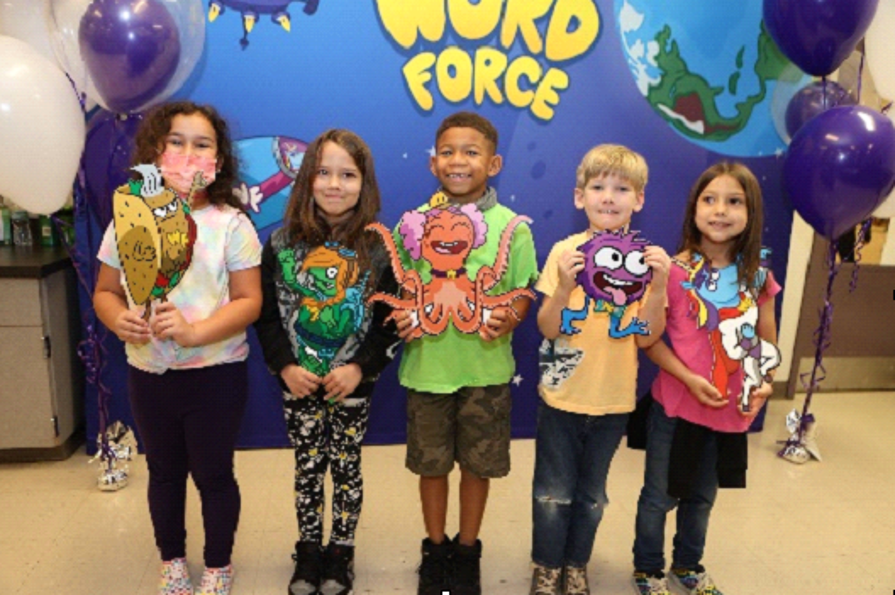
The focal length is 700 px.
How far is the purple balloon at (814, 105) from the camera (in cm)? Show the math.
Opposite edges: (786, 131), (851, 95)
Physical span: about 30.3 cm
Span in pixels = sqrt((851 - 786)^2 + (131 - 95)^2) = 74 px
Distance from the camera = focal length * physical span / span in pixels = 700 * 30.3 / 74 = 286.6 cm
